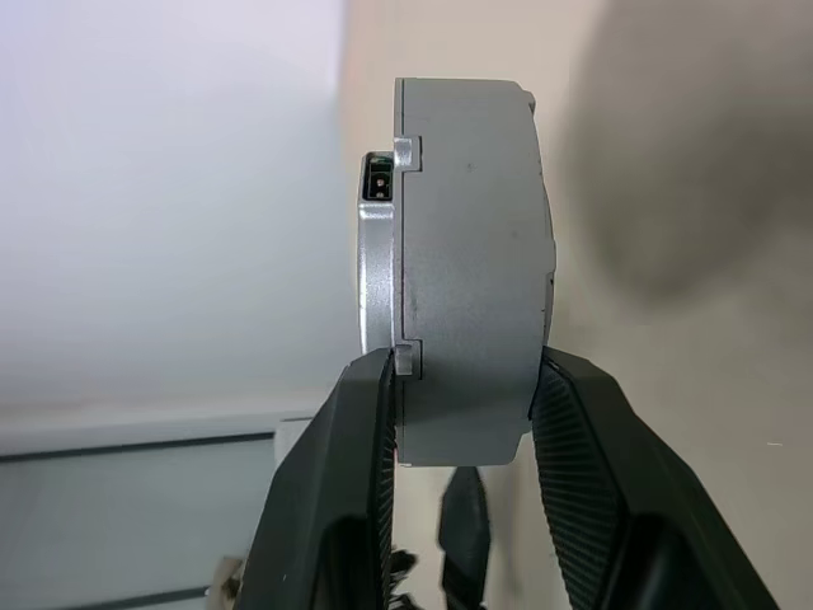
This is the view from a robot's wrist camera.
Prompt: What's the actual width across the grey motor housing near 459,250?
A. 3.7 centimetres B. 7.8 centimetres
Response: A

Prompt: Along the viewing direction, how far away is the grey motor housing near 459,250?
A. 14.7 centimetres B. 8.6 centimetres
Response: B

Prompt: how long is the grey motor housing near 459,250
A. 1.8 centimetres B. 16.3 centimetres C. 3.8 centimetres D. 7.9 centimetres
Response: D

